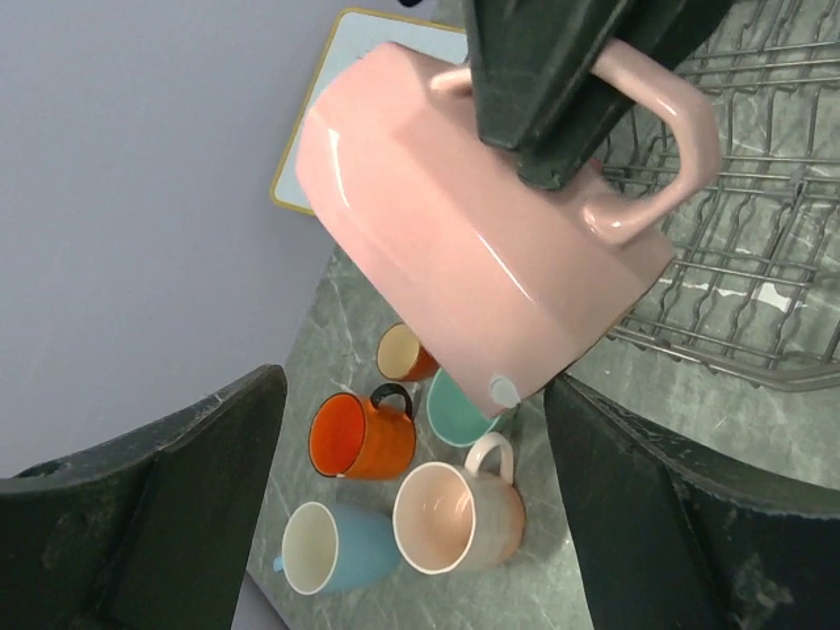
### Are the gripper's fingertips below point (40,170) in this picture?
yes

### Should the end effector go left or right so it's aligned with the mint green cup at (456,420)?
right

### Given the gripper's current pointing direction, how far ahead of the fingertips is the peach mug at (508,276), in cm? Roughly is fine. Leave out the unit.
1

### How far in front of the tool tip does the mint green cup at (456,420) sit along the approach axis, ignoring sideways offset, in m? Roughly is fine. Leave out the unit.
0.17

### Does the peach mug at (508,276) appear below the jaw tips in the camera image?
no

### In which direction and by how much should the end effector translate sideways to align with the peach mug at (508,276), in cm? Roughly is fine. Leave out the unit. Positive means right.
2

